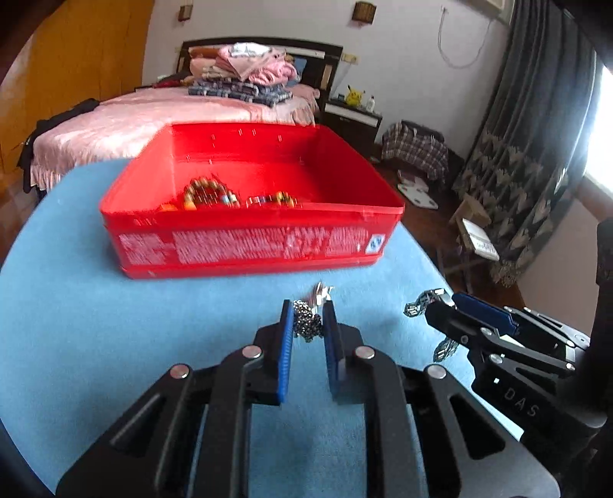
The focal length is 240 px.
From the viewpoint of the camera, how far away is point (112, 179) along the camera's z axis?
24.8cm

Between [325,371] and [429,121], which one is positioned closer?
[325,371]

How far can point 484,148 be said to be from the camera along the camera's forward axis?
1416 millimetres

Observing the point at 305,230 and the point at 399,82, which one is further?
the point at 399,82

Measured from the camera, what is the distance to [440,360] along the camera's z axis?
0.136 metres

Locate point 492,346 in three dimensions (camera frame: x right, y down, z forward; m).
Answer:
(0.092, 0.047, 0.084)

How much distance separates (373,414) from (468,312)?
139 millimetres

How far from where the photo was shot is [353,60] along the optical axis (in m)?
1.648

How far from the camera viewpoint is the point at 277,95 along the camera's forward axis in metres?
1.105

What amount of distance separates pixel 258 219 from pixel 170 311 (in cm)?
9.4

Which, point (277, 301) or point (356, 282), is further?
point (356, 282)

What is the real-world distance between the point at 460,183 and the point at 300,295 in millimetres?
2228

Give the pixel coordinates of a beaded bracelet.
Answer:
(307, 326)

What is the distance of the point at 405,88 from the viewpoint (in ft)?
5.561

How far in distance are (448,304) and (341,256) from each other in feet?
0.324

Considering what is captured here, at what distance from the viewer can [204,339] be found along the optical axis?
14.0cm

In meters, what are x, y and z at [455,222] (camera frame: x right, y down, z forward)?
(1.087, -0.216, 1.492)

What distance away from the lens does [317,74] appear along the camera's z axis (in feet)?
5.784
